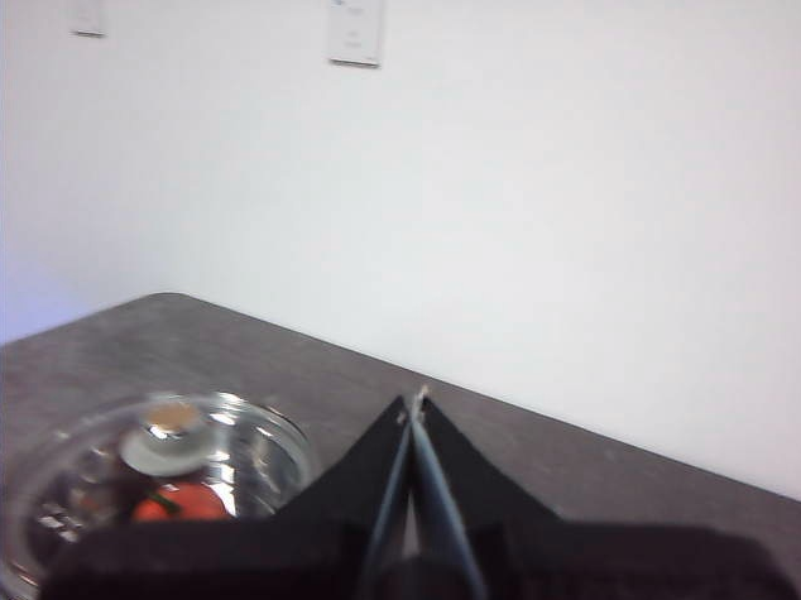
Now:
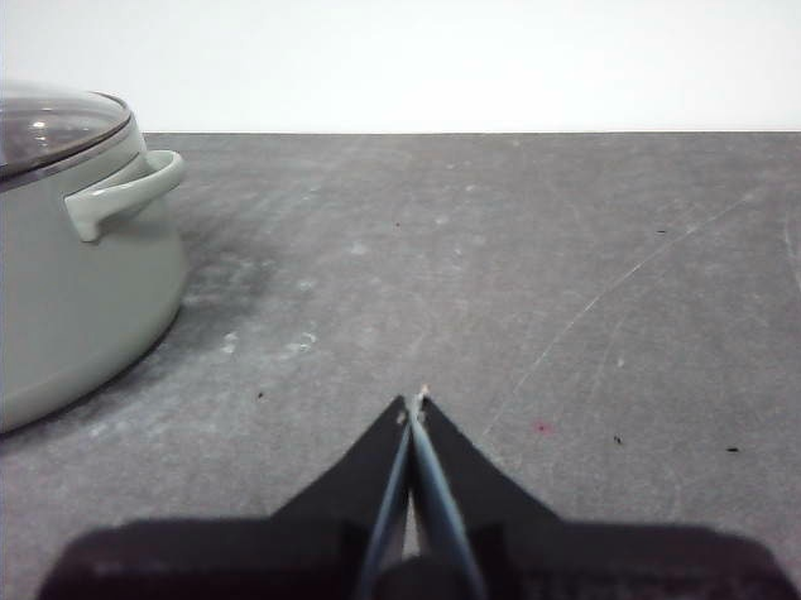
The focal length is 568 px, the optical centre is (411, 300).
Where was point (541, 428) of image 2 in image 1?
out of view
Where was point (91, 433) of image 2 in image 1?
out of view
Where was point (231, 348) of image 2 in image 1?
out of view
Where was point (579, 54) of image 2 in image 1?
[690, 397]
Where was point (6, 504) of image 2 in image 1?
out of view
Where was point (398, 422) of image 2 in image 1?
on the gripper
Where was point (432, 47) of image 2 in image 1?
[561, 350]
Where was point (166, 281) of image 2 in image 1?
out of view
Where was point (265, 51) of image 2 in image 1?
[423, 309]
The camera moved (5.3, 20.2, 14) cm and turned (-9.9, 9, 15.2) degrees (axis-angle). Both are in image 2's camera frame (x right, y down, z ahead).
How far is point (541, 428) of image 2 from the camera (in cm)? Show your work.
Same point in image 1: out of view, so can't triangulate
Depth: about 29.3 cm
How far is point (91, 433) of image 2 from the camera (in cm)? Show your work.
Same point in image 1: out of view, so can't triangulate
Depth: about 31.0 cm
